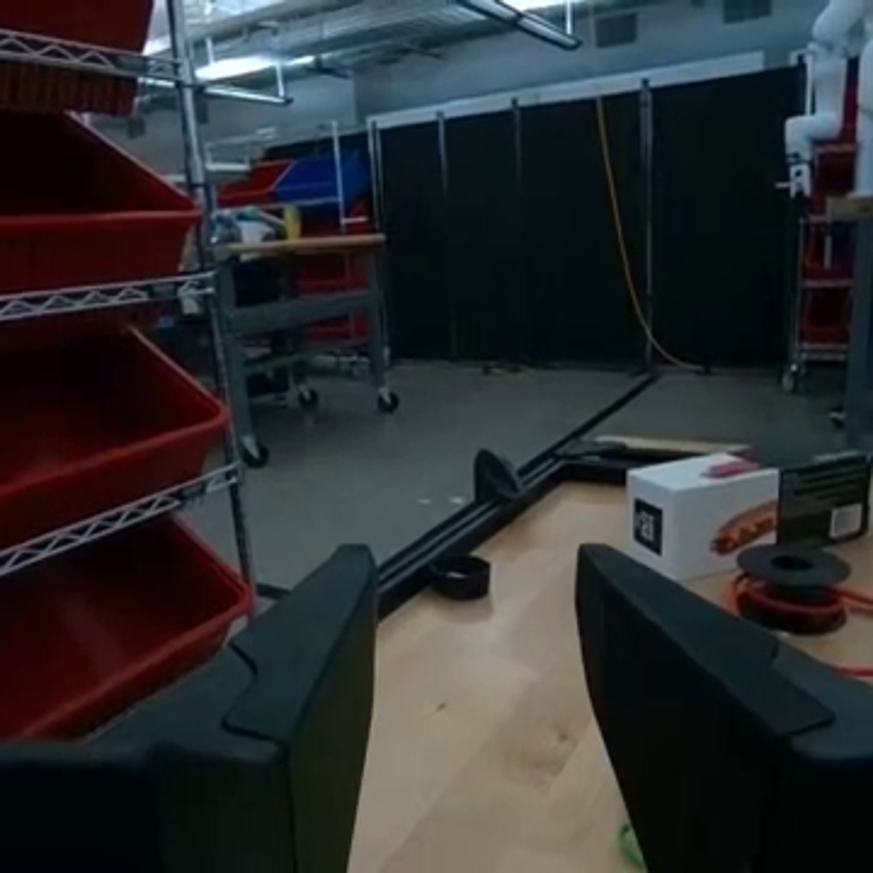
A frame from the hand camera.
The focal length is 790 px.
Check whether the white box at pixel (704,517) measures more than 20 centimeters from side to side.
nope

